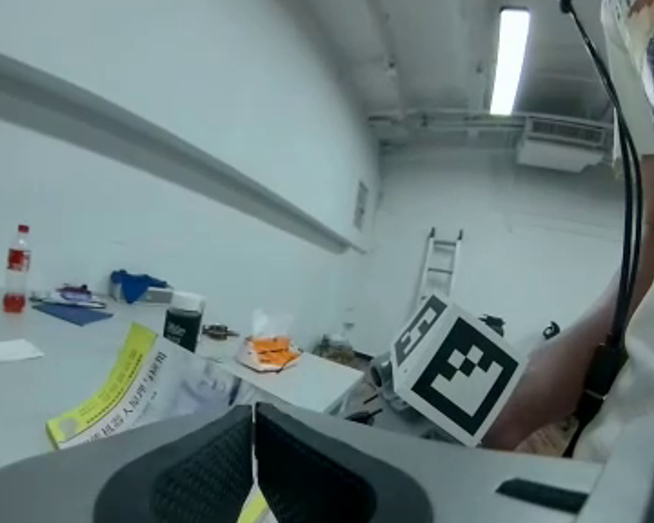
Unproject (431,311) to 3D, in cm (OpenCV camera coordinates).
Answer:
(7.8, 3.6, 20.6)

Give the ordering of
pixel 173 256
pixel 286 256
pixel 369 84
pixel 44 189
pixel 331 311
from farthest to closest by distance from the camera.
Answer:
pixel 331 311 → pixel 369 84 → pixel 286 256 → pixel 173 256 → pixel 44 189

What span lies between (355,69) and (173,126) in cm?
233.2

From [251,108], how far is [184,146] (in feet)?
1.782

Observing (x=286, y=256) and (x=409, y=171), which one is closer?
(x=286, y=256)

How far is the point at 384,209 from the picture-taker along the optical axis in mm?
4088

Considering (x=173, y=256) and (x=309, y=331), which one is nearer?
(x=173, y=256)

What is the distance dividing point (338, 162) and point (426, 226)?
69.71 inches

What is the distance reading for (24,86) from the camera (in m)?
0.492

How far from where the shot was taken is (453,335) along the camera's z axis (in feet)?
0.555

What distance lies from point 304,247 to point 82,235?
1.913m

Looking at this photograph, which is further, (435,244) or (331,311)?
(435,244)

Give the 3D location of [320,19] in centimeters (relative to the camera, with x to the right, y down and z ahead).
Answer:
(7.1, -208.4, 198.5)

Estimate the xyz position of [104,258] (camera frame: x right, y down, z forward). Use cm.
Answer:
(-91.7, -1.7, 90.3)

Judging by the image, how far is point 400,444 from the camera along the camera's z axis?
7.5 centimetres

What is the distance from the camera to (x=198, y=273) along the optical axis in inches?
56.35

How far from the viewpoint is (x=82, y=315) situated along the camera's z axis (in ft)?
1.948

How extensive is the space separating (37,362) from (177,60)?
1282mm

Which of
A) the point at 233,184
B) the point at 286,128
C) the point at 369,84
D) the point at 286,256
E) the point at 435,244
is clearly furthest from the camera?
the point at 435,244

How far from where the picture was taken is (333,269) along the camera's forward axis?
3.308 m

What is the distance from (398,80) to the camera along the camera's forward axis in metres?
2.571

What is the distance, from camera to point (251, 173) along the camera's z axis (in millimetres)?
1521

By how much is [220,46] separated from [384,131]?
114.85 inches
